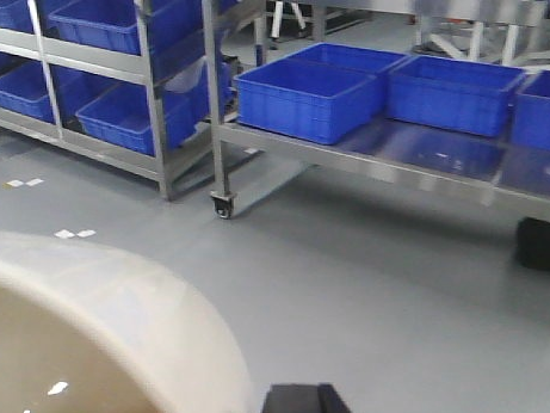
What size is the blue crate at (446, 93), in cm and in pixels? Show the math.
True span: about 39.7 cm
Endpoints: (389, 85), (511, 103)
Apparent span = sqrt((511 - 389)^2 + (103 - 85)^2) = 123 px
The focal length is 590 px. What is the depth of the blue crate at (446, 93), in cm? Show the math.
Depth = focal length * true span / apparent span = 590 * 39.7 / 123 = 190.4 cm
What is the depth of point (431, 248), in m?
2.022
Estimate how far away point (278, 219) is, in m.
2.238
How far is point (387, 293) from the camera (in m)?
1.820
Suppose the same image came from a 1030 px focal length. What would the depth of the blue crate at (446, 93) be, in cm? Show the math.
Depth = focal length * true span / apparent span = 1030 * 39.7 / 123 = 332.4 cm
